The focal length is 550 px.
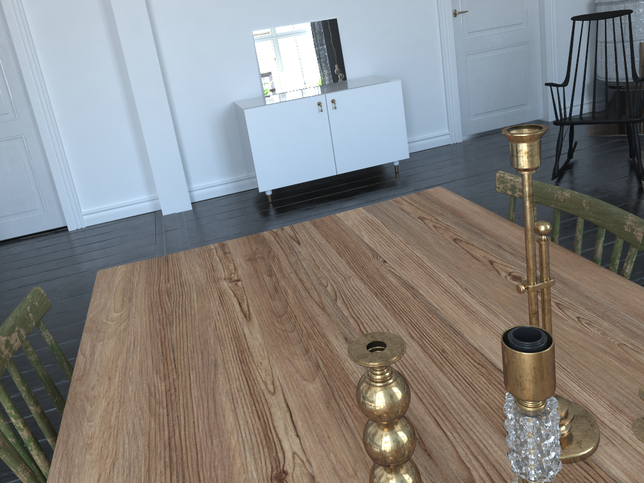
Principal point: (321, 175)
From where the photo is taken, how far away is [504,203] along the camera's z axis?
3435 millimetres

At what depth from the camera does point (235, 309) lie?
1.16m

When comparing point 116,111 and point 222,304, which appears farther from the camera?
point 116,111

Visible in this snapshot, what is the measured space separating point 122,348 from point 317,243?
1.80 feet

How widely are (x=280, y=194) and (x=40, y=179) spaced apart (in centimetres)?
180

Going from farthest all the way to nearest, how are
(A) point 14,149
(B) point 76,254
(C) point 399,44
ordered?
1. (C) point 399,44
2. (A) point 14,149
3. (B) point 76,254

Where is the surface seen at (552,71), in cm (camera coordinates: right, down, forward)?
(214, -97, 514)

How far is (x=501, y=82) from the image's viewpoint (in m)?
5.10

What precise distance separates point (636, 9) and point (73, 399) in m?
5.07

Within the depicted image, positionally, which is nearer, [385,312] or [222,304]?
[385,312]

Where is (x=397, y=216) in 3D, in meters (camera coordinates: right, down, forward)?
(0.21, 0.11, 1.53)

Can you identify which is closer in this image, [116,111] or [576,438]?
[576,438]

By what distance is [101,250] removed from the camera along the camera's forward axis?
3706 mm

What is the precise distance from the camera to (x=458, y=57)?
492 centimetres

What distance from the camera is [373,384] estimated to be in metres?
0.54

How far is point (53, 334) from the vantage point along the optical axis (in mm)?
2684

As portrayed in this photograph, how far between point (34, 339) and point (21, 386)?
6.19ft

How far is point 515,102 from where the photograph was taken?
5189 millimetres

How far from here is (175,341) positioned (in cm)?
107

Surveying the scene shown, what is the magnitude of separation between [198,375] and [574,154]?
12.7 ft

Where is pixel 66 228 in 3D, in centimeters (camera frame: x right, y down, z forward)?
(-198, 41, 430)

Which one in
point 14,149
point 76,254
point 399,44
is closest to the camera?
point 76,254

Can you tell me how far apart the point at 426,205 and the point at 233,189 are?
10.2 ft
